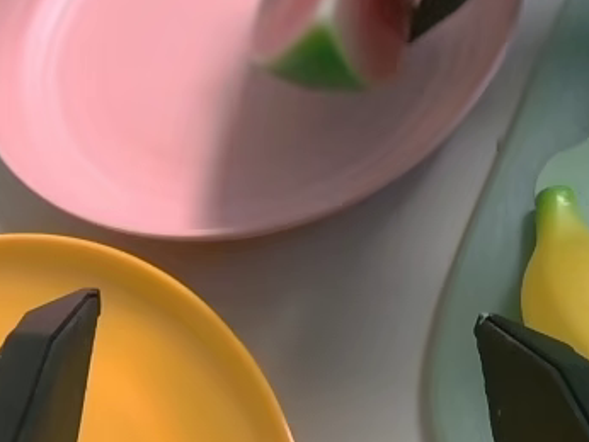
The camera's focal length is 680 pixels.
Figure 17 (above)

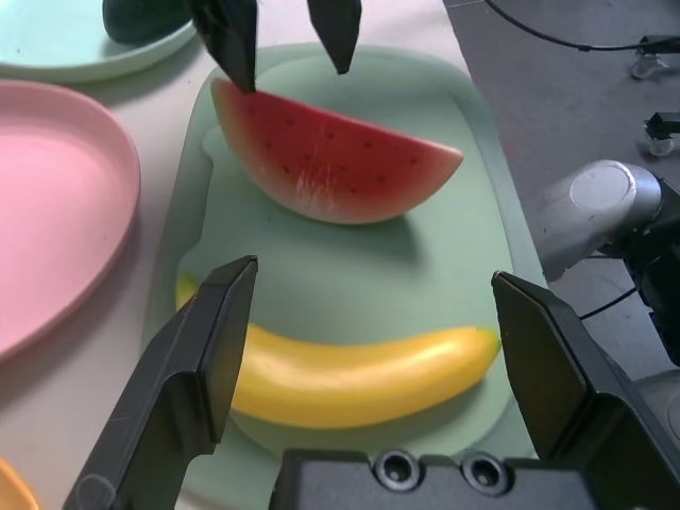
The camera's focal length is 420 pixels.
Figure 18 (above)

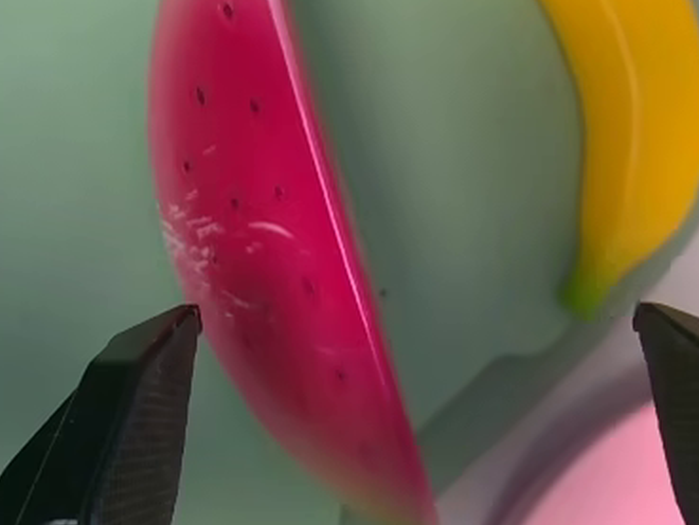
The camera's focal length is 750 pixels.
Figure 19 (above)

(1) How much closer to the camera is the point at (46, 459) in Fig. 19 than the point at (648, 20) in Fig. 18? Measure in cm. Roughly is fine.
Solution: 171 cm
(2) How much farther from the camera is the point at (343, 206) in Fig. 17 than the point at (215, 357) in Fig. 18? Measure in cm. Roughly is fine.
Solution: 13 cm
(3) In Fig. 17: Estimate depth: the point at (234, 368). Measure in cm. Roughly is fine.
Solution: 20 cm
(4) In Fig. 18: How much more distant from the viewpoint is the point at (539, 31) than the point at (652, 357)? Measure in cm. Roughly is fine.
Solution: 73 cm
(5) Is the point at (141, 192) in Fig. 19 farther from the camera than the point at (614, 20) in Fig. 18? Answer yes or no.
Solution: No
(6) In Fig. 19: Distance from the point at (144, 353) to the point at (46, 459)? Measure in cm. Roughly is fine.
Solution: 2 cm
